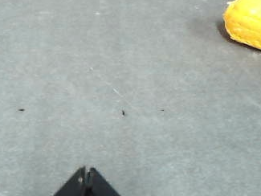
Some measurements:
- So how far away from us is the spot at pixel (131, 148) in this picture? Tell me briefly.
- Its depth is about 0.233m.
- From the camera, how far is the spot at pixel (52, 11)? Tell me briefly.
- 0.350m.
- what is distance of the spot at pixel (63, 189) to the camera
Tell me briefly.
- 0.109m from the camera.
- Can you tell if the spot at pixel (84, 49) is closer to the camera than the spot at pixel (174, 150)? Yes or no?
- no
